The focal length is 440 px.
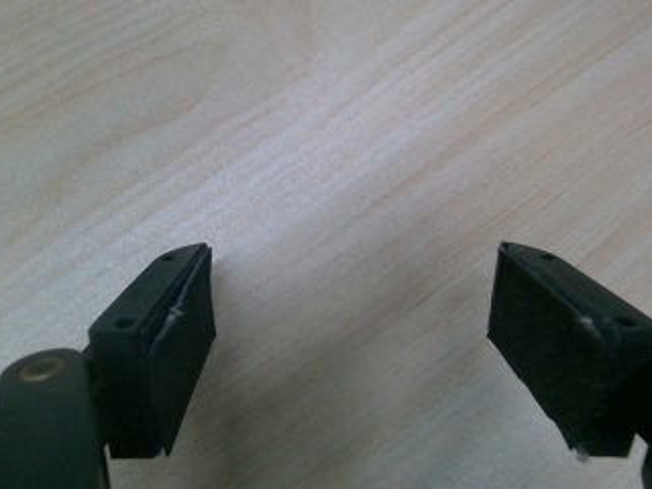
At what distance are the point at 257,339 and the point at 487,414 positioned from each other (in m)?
0.064

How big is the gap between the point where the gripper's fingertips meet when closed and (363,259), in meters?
0.008

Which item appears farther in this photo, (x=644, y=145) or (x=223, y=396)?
(x=644, y=145)

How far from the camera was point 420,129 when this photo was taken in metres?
0.127

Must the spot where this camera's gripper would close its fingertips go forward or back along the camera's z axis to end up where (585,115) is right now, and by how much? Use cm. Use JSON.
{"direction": "forward", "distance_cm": 2.3}

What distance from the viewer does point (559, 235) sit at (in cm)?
12.9

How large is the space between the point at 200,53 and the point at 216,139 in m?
0.025

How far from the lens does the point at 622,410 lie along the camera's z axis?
69mm

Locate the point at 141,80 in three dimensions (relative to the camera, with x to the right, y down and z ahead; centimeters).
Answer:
(-5.0, -4.4, 11.7)

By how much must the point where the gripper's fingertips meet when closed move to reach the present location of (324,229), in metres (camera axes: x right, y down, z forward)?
(-0.006, -0.012, 0.005)

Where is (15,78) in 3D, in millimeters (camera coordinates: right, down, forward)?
(-81, -43, 112)

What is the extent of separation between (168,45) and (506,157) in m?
0.101

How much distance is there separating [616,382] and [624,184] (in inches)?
3.57

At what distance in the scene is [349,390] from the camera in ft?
0.371

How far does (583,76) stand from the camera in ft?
0.456

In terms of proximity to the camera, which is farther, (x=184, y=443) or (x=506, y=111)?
(x=506, y=111)

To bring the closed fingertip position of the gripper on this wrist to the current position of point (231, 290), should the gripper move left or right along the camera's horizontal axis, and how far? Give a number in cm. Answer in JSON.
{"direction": "left", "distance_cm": 3.0}

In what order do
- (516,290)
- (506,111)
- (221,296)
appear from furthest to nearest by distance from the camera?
(506,111) → (221,296) → (516,290)

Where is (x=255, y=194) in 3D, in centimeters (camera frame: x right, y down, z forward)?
(-1.9, -1.3, 11.7)

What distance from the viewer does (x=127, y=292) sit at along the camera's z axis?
7.2cm

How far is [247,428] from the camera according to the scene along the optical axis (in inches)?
4.24

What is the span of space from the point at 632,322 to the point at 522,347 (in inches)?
0.92

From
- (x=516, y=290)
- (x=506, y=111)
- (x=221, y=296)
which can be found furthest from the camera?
(x=506, y=111)

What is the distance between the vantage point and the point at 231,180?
116mm

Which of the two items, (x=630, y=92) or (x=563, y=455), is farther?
(x=630, y=92)

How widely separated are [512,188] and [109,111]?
0.113 m

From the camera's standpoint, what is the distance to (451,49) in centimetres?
13.3
